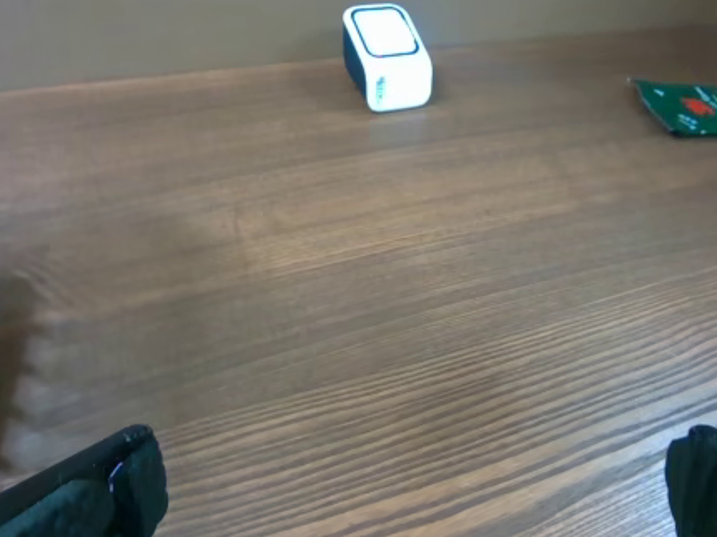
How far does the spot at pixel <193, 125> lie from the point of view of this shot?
Around 64.3 cm

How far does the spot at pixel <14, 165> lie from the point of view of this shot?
Around 58.6 cm

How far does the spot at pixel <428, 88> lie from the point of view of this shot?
Around 67.4 cm

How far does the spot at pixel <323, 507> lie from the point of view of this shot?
Around 35.8 cm

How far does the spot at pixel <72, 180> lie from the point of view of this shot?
Around 57.2 cm

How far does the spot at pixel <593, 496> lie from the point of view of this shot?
Around 36.0 cm

